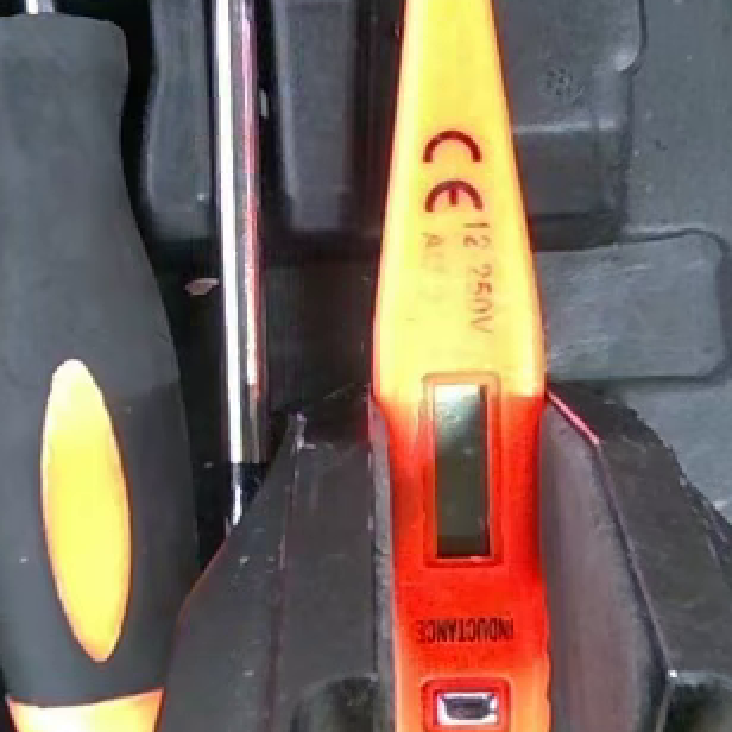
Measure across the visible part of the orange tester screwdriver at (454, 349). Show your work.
Actual span ~ 1.6 cm
Edges: (373, 351), (542, 348)
Span in the image = sqrt((542 - 373)**2 + (351 - 348)**2) = 169 px
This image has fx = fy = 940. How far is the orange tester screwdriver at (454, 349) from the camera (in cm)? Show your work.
Distance from the camera = focal length * actual span / span in the image = 940 * 1.6 / 169 = 8.9 cm
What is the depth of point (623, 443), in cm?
8.1
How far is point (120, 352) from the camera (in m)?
0.096
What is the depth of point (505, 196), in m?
0.090
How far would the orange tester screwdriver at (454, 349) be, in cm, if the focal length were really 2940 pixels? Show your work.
Distance from the camera = focal length * actual span / span in the image = 2940 * 1.6 / 169 = 27.8 cm
